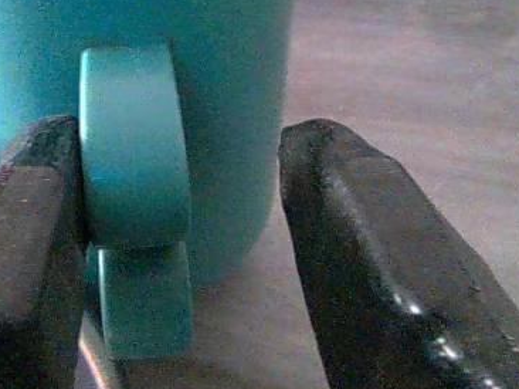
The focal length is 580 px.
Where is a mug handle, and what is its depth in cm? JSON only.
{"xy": [132, 190], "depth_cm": 8.7}
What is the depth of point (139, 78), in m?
0.099
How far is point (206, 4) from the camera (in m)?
0.107
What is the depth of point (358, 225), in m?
0.065
